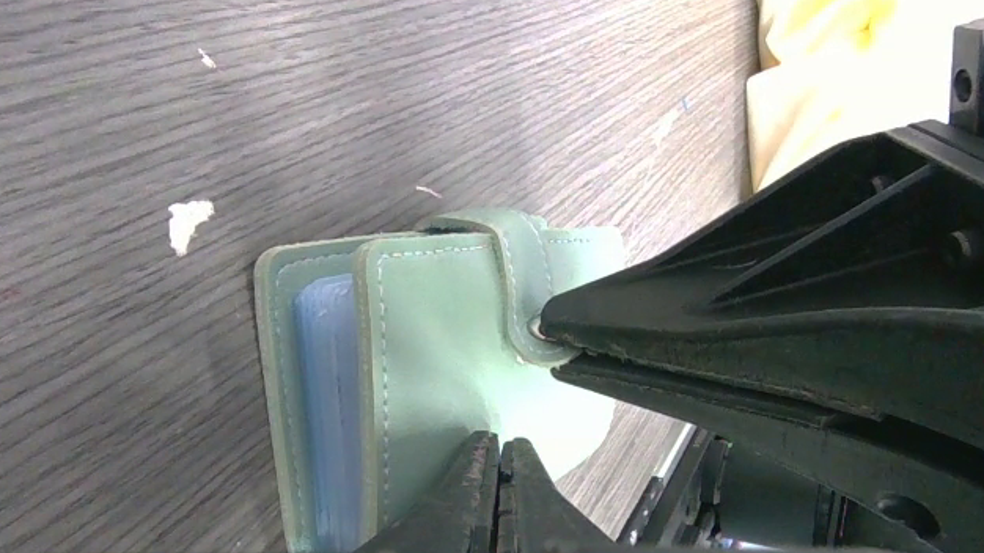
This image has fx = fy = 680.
The approach depth from the fingertips to the strap is about 1.4 inches.
